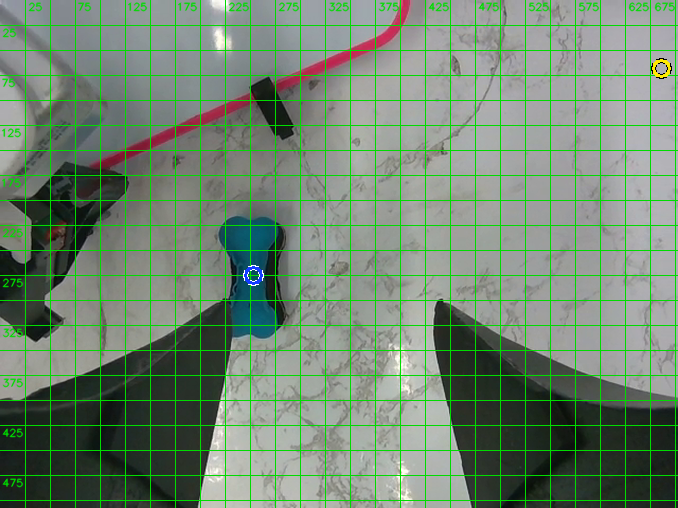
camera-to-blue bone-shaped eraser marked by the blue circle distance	249 mm
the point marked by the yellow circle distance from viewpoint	263 mm
